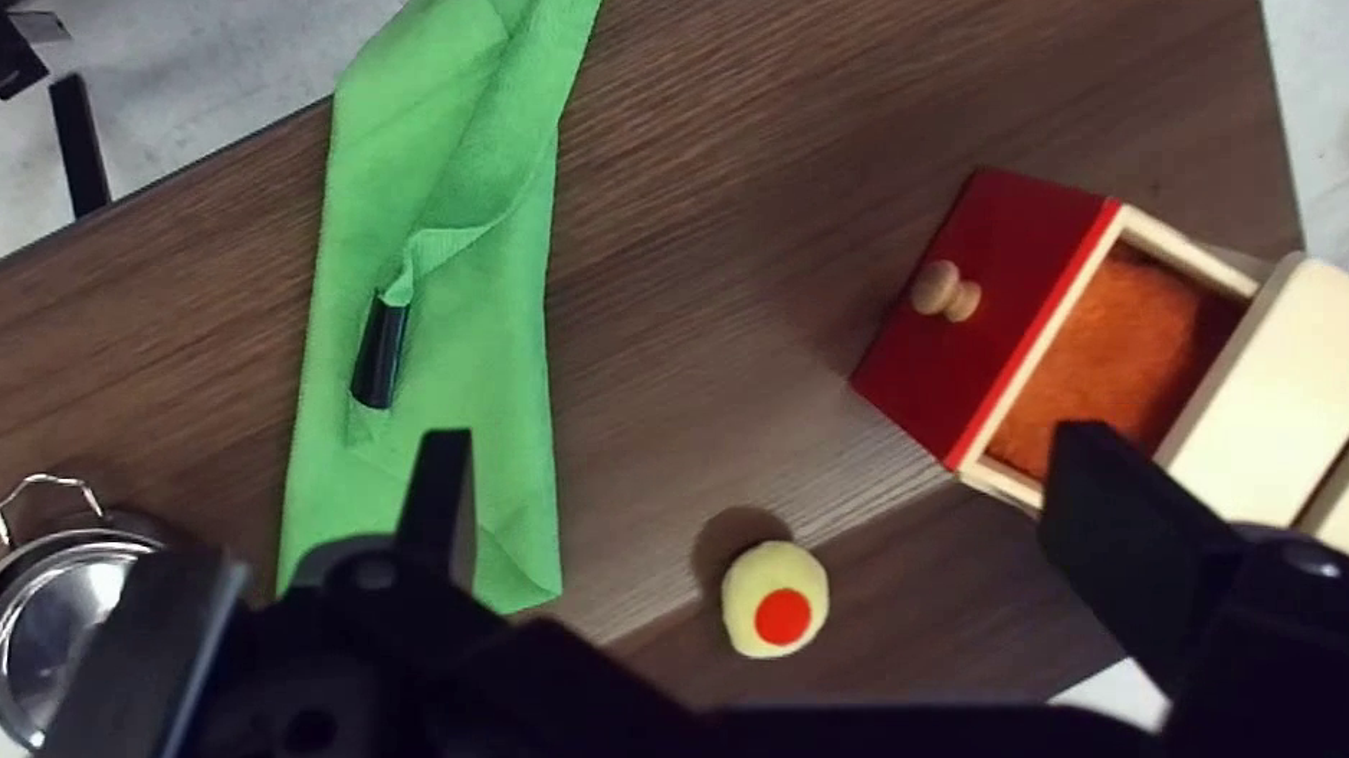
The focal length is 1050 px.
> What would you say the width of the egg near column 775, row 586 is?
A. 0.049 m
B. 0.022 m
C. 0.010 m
A
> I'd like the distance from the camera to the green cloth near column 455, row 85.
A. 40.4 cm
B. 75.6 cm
A
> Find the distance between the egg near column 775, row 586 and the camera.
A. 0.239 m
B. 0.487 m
B
